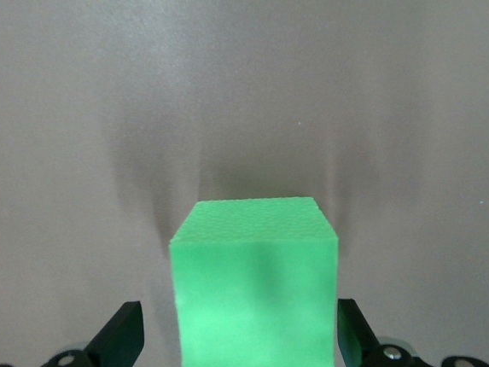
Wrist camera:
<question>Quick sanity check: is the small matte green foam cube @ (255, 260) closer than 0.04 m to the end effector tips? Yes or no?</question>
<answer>No.</answer>
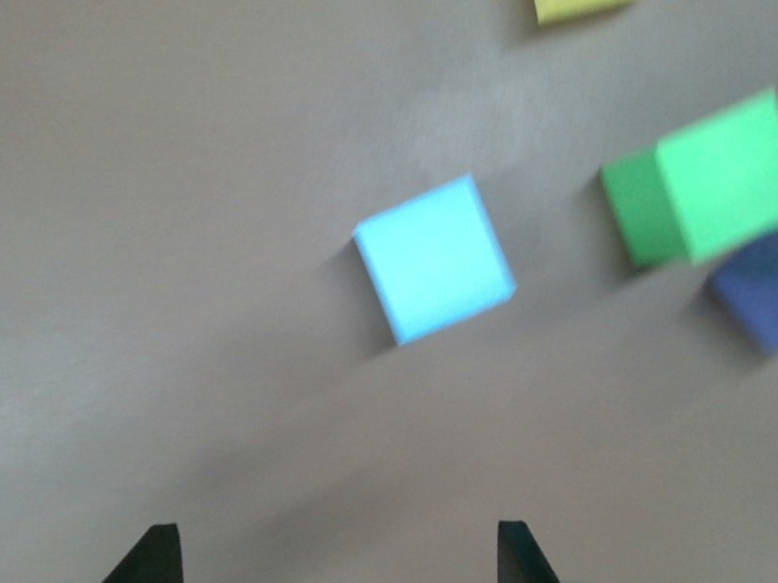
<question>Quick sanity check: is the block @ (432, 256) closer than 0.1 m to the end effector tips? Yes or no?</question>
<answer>No.</answer>
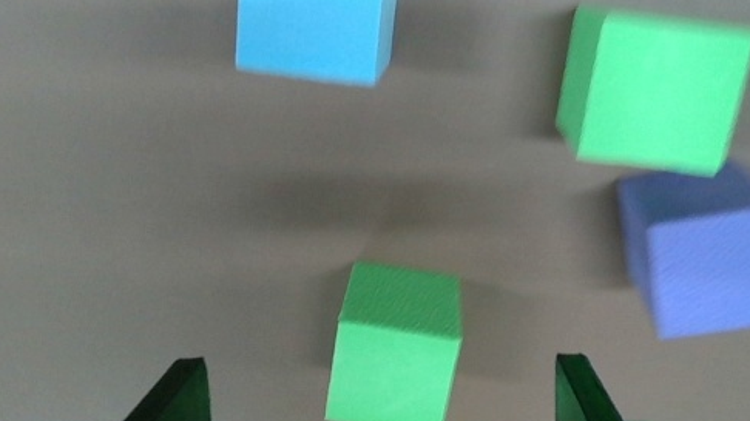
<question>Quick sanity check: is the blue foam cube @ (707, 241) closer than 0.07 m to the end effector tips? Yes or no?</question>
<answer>No.</answer>
